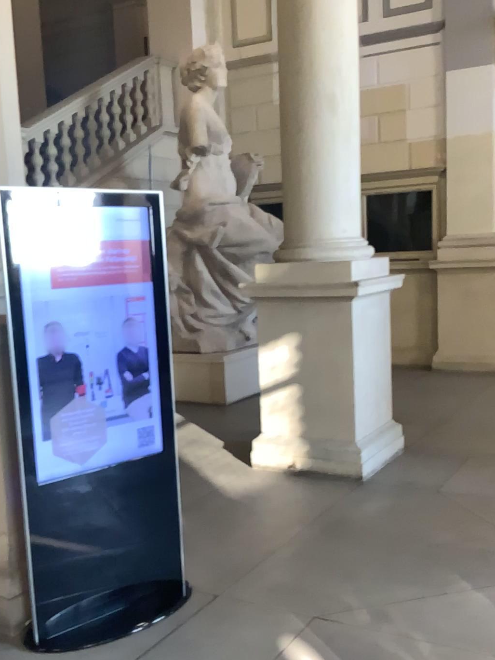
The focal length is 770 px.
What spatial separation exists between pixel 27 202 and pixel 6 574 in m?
1.57

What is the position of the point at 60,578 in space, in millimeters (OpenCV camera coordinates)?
(-760, 1006, 3116)

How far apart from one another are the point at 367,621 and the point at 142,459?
116 centimetres

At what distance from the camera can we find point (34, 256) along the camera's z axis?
122 inches

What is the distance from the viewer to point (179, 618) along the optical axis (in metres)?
3.25

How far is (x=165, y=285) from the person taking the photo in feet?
13.8

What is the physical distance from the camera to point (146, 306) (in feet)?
11.1

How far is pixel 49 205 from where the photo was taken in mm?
3171

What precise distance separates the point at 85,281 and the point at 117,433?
0.67 metres

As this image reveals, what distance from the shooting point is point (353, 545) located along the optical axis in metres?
3.97

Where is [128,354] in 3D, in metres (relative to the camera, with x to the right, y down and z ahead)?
(-0.52, 0.10, 3.35)

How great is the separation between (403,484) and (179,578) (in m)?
1.97

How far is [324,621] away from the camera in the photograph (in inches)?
124

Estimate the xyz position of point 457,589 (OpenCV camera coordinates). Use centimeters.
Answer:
(93, 114, 340)

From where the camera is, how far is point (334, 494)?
15.8 ft

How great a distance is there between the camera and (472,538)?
3975 mm
